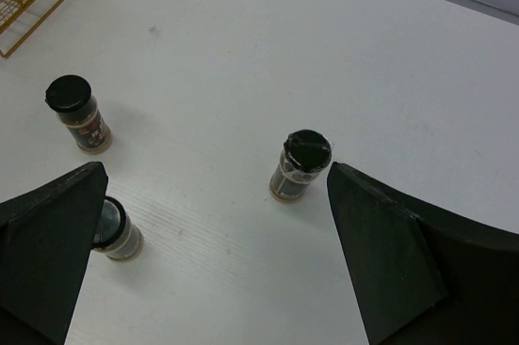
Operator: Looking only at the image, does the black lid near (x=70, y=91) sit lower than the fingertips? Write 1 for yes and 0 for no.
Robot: 0
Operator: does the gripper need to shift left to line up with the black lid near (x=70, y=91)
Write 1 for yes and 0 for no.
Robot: 1
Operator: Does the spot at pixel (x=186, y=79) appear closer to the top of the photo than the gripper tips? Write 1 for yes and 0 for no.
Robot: 1
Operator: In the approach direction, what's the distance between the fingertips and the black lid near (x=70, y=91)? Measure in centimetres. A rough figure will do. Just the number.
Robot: 16
